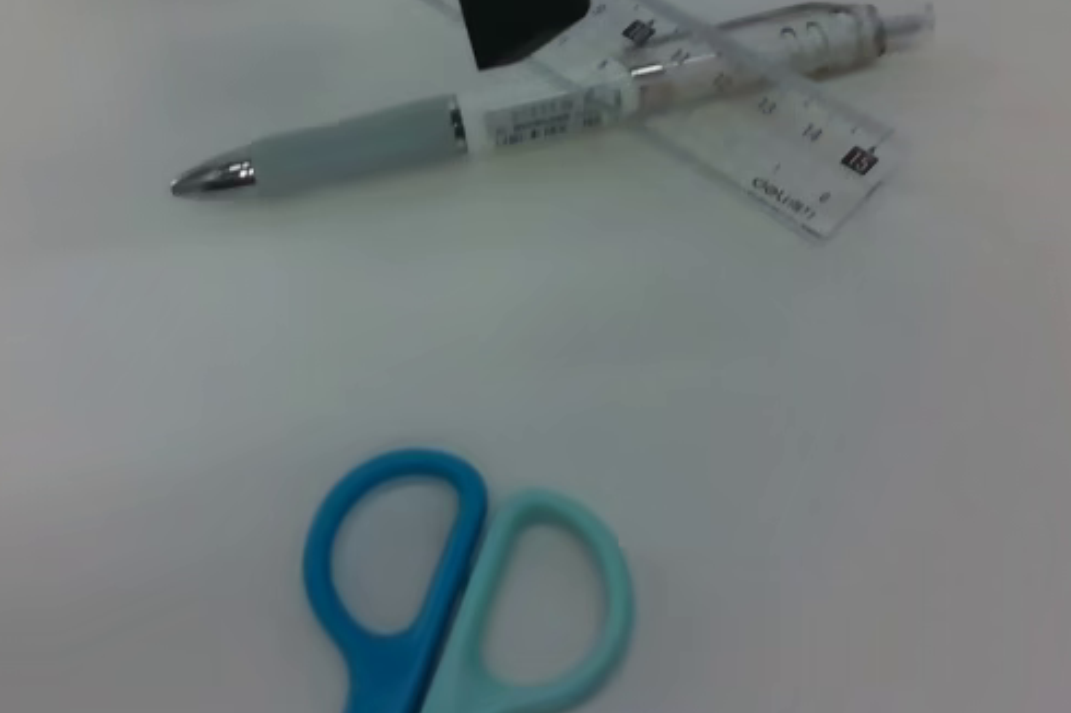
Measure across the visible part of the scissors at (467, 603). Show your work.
Actual span ≈ 5.0 cm
Endpoints: (311, 603), (632, 603)
Span in the image = 632 - 311 = 321 px
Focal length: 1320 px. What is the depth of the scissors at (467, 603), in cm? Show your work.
Distance from the camera = focal length · actual span / span in the image = 1320 · 5.0 / 321 = 20.6 cm
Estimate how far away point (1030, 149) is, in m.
0.24
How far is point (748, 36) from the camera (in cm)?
25.2
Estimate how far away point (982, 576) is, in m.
0.21
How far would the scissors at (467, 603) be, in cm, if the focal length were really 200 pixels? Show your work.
Distance from the camera = focal length · actual span / span in the image = 200 · 5.0 / 321 = 3.1 cm
